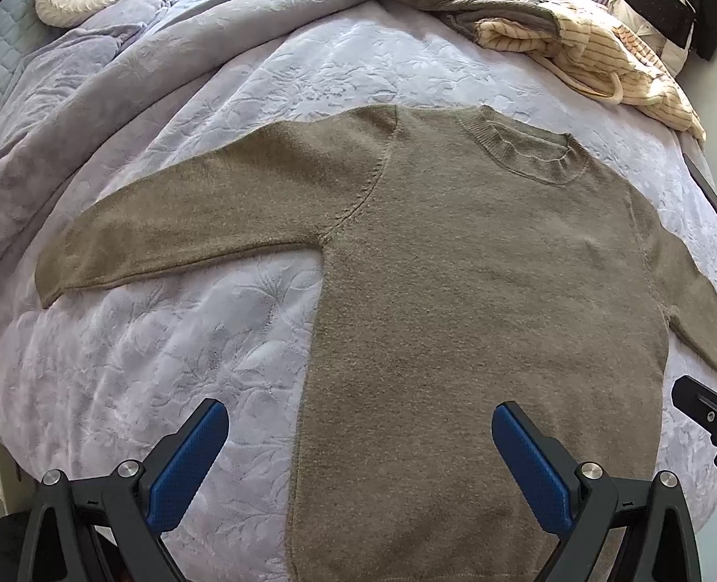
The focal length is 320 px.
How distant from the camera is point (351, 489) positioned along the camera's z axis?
0.698 ft

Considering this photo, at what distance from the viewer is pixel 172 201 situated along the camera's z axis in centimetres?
29.0

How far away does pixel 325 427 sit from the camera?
0.227 m

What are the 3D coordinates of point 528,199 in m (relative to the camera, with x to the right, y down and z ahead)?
(0.183, -0.101, 0.298)

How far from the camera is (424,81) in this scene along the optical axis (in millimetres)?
348

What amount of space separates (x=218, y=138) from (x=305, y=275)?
207 mm

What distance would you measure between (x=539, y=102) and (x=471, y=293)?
314 millimetres

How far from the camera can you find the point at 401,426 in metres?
0.231

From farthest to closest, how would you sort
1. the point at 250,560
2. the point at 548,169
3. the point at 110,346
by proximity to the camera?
1. the point at 548,169
2. the point at 110,346
3. the point at 250,560

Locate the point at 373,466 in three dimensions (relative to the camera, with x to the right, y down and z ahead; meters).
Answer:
(0.012, 0.136, 0.219)

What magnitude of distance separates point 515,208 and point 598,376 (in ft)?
0.631

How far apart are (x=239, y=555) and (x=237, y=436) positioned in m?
0.117

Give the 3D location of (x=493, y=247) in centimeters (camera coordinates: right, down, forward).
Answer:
(12.8, -4.3, 28.2)

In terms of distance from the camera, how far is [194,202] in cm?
29.1

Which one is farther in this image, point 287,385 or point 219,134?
point 219,134

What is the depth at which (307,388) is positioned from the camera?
24.0 centimetres

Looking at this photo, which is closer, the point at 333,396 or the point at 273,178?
the point at 333,396

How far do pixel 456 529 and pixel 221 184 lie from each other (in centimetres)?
39.4

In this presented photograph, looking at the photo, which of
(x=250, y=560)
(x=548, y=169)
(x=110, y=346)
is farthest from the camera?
(x=548, y=169)

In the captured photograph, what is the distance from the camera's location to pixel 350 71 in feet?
1.140

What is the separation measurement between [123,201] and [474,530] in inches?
19.24

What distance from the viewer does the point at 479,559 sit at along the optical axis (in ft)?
0.609

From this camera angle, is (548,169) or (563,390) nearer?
(563,390)
